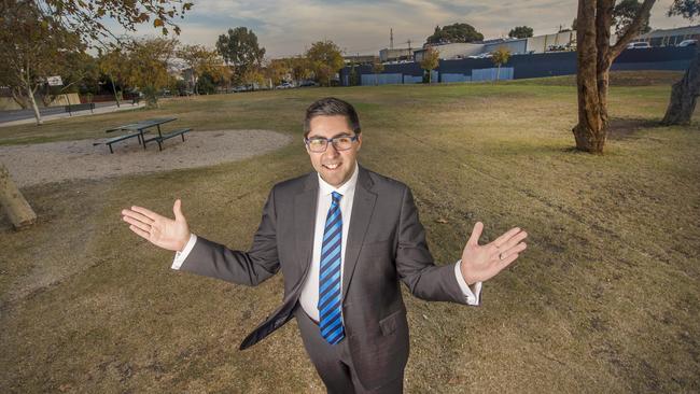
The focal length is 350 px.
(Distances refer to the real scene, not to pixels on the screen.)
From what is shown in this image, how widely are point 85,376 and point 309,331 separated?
107 inches

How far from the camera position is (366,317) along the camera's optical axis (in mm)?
2066

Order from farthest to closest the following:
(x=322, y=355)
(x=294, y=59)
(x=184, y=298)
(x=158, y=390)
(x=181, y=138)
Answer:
(x=294, y=59) → (x=181, y=138) → (x=184, y=298) → (x=158, y=390) → (x=322, y=355)

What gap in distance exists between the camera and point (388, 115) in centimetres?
1903

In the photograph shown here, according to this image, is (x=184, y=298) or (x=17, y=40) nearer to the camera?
(x=184, y=298)

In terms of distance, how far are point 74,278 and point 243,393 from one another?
367 centimetres

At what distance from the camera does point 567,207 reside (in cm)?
653

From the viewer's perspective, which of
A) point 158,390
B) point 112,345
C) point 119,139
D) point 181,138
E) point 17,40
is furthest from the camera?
point 181,138

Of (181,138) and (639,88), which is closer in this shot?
(181,138)

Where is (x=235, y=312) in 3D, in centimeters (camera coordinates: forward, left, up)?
(418, 138, -140)

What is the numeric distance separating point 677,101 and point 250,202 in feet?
50.3

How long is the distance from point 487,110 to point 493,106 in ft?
6.47

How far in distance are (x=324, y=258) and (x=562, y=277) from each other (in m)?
3.85

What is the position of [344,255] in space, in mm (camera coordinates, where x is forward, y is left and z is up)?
(2029, 35, -344)

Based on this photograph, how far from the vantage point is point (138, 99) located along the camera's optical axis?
41.2 meters

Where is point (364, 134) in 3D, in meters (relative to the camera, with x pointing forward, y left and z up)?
(13.96, -0.59, 2.54)

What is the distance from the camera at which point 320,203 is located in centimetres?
216

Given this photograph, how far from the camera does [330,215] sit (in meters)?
2.07

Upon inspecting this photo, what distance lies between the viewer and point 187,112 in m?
26.8

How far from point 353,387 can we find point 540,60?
5559cm

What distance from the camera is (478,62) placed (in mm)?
52406

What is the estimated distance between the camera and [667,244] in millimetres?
5117
